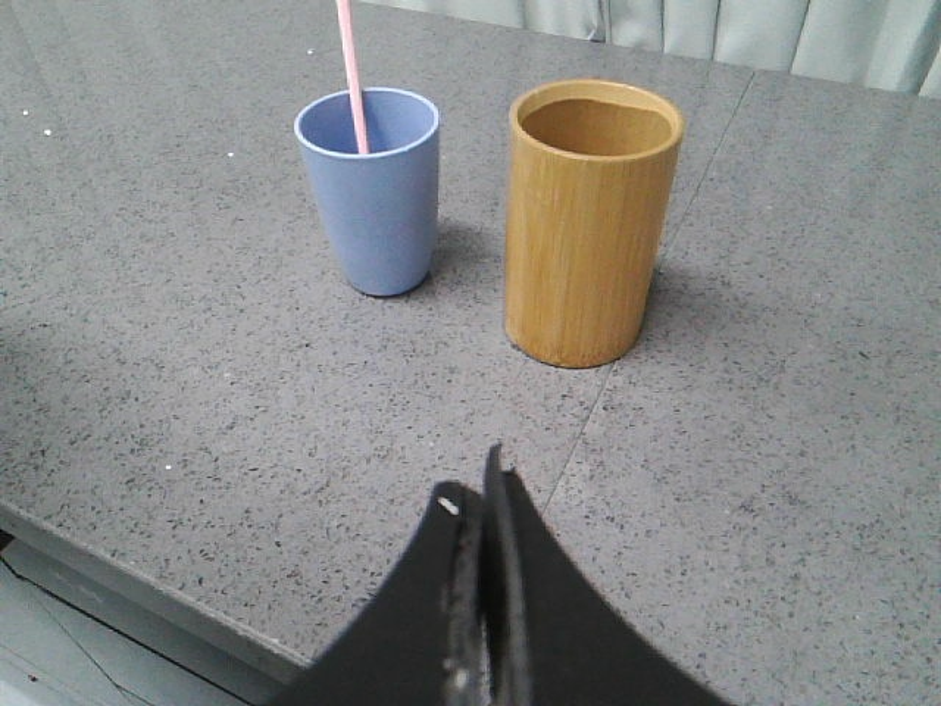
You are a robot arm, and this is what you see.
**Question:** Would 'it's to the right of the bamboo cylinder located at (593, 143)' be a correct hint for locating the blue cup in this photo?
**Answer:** no

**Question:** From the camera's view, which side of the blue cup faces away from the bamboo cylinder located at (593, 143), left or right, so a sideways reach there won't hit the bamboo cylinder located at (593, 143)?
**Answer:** left

